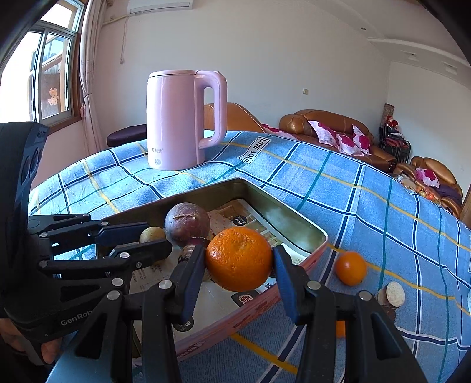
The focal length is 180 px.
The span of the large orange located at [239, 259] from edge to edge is 0.04 m.
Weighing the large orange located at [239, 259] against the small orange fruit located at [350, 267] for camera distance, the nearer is the large orange.
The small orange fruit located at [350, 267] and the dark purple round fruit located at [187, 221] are 0.17 m apart.
